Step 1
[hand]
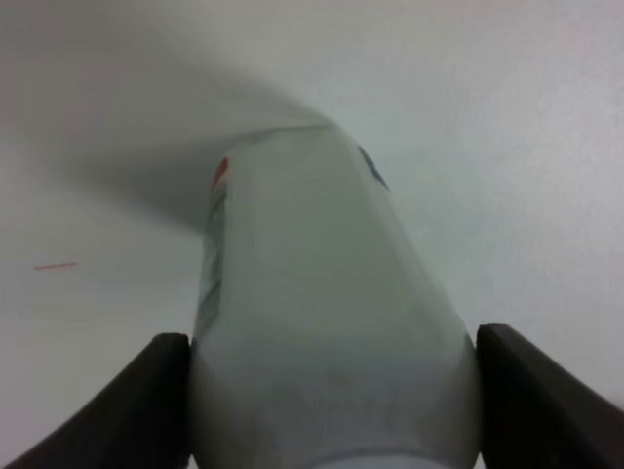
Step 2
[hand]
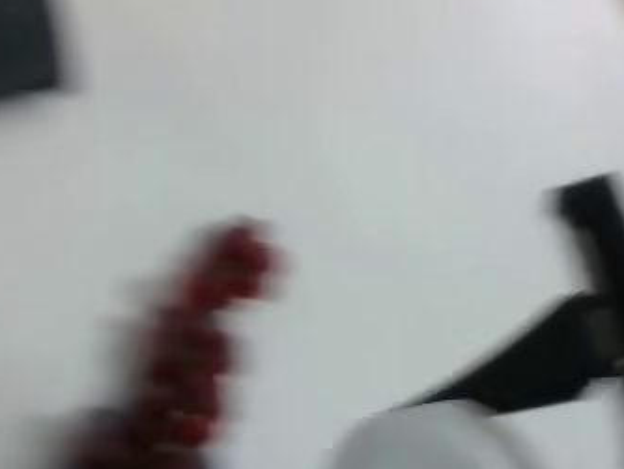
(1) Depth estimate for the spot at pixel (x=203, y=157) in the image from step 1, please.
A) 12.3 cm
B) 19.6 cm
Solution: B)
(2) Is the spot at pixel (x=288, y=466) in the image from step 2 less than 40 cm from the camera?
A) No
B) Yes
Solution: A)
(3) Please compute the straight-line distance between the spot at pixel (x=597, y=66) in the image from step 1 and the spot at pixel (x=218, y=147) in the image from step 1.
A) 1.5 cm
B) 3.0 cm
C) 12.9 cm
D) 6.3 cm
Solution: C)
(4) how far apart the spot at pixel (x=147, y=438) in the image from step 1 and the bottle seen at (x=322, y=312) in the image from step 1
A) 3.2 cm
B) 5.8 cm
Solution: A)
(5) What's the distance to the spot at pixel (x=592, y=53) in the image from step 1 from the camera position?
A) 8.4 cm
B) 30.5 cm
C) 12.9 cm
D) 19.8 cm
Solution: D)
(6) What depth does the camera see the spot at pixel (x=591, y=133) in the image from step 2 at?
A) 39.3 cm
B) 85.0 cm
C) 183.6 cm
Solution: B)
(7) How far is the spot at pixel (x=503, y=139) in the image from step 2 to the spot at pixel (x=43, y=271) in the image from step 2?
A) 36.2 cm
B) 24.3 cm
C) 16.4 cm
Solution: A)
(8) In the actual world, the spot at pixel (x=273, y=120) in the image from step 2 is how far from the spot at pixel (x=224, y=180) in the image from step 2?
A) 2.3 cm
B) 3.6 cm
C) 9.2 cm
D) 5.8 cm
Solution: D)
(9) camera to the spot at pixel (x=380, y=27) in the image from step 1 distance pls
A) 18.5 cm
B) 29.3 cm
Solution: A)
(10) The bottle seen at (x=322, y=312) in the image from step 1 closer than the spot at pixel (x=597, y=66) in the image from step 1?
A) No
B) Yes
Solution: B)
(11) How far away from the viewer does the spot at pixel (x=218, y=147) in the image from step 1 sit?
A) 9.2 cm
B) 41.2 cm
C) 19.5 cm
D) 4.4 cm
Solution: C)
